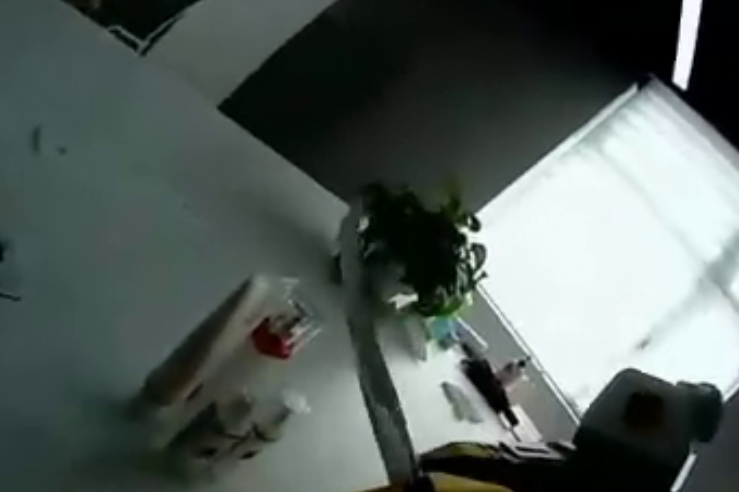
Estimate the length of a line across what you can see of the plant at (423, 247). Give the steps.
True span ≈ 28.0 cm
Opposite edges: (420, 312), (426, 204)
Span in pixels = √((426 − 420)² + (312 − 204)²) = 108 px
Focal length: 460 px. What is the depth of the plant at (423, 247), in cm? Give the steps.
Depth = focal length × true span / span in pixels = 460 × 28.0 / 108 = 119.3 cm
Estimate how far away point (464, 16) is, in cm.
310.1
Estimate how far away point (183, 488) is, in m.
0.311
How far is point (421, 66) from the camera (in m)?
3.098
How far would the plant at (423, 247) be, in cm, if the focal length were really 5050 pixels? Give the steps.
Depth = focal length × true span / span in pixels = 5050 × 28.0 / 108 = 1309.3 cm
